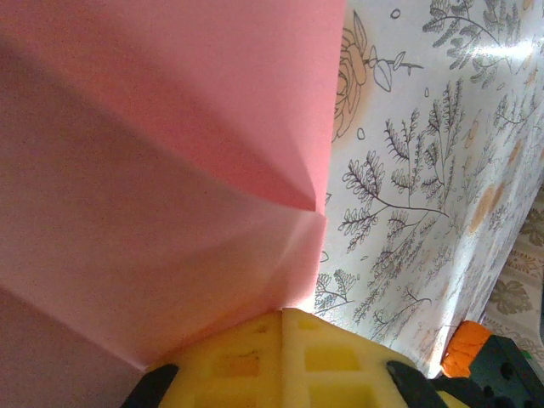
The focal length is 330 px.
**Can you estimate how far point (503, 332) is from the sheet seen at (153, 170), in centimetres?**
73.7

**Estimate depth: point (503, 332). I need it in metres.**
0.596

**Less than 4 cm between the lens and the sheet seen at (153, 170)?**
No.

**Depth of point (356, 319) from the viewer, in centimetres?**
13.9

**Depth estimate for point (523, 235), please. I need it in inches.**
21.8

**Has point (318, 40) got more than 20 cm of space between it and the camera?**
No.

